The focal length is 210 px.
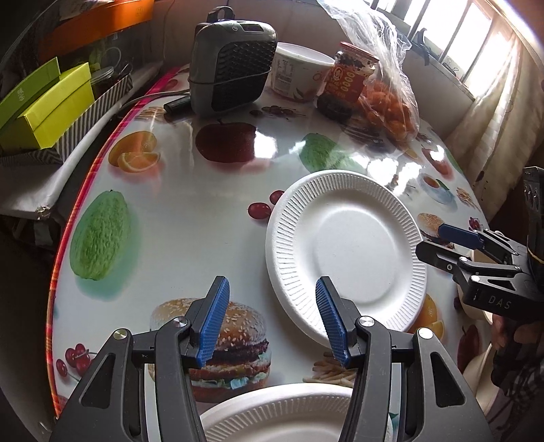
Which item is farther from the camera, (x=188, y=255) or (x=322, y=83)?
(x=322, y=83)

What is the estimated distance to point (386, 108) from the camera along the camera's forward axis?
11.45 inches

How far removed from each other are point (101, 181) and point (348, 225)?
26.3 centimetres

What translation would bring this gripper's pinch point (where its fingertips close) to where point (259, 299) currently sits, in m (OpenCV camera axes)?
(-0.008, 0.019, 0.022)

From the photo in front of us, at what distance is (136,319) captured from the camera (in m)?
0.124

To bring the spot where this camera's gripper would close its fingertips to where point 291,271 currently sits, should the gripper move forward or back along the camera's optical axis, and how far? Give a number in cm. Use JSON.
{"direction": "forward", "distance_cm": 2.5}

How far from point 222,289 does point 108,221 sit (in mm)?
138

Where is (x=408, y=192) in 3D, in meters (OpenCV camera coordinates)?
(0.200, -0.052, 0.253)

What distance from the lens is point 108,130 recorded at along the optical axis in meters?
0.263

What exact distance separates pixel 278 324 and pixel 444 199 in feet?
1.185

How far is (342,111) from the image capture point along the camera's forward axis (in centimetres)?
28.8

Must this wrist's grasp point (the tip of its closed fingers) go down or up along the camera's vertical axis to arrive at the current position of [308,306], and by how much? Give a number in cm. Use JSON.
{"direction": "down", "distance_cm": 2.3}

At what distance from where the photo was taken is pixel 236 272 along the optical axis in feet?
0.519

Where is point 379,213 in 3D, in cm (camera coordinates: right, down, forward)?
(11.7, -1.6, 20.3)

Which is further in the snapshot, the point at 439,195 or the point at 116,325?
the point at 439,195

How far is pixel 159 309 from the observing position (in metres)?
0.132

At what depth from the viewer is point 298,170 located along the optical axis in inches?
8.75

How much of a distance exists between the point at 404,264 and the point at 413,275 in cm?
1.7

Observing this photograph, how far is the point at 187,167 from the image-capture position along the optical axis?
7.74 inches

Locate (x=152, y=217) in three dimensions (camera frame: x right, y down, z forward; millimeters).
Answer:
(-105, -10, 164)

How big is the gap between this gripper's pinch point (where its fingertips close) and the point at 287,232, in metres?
0.052

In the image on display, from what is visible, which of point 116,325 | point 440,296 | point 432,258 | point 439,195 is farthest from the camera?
point 439,195

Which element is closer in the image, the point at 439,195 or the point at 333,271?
the point at 333,271

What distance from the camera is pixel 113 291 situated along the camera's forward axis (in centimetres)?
12.7

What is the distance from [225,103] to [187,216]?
157mm

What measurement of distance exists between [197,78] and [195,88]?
0.65 inches

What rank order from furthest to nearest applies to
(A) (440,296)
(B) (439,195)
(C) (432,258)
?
(B) (439,195)
(A) (440,296)
(C) (432,258)
